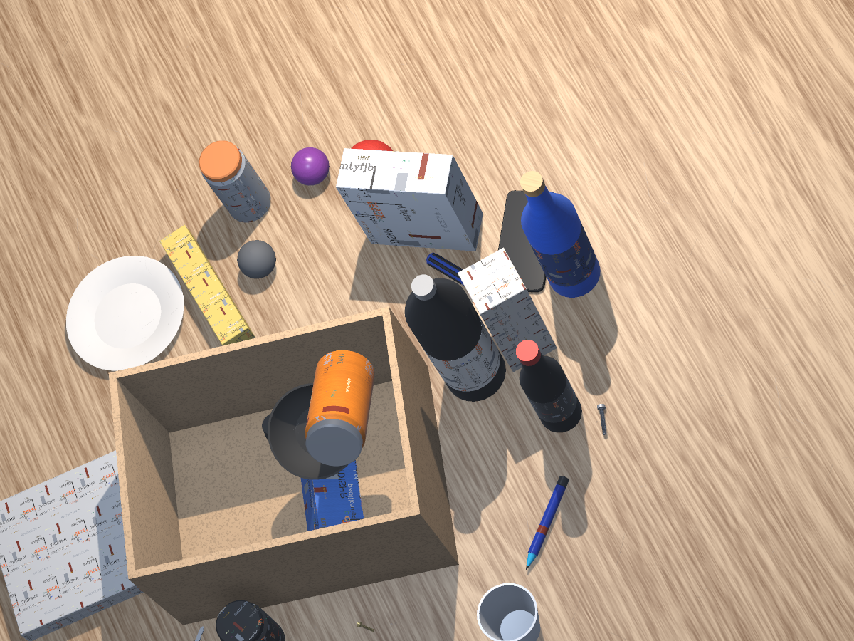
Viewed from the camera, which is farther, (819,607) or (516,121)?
(516,121)

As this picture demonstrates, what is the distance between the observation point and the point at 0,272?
377.0cm

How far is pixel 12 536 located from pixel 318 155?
0.71 meters

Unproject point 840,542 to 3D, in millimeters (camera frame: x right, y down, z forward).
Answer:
(546, 293, 3293)

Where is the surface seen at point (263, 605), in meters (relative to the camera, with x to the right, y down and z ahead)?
(-0.226, 0.394, 3.446)

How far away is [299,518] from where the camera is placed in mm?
3491

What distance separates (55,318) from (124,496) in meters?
0.48

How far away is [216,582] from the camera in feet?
10.96

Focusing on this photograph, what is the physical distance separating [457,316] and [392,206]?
0.902 feet

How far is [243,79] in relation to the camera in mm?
3799

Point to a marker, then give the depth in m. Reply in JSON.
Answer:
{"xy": [546, 519], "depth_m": 3.390}

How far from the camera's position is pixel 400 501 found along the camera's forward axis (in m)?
3.46

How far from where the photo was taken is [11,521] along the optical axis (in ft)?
11.69

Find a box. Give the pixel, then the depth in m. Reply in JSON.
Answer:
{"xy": [206, 287], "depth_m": 3.628}

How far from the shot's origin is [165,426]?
356.9 centimetres

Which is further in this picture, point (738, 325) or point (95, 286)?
point (95, 286)

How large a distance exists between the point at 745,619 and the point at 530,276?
1.943 feet

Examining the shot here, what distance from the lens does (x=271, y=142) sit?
374.4 centimetres
